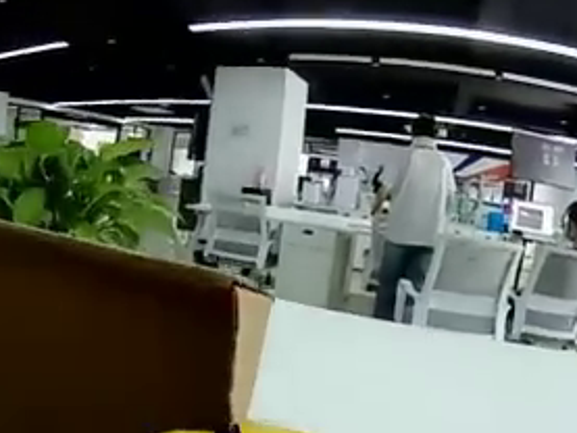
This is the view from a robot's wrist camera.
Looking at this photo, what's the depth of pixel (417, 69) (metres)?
5.11 metres

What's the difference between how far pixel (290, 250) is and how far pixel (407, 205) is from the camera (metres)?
0.60 metres

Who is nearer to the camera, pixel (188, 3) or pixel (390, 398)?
pixel (390, 398)

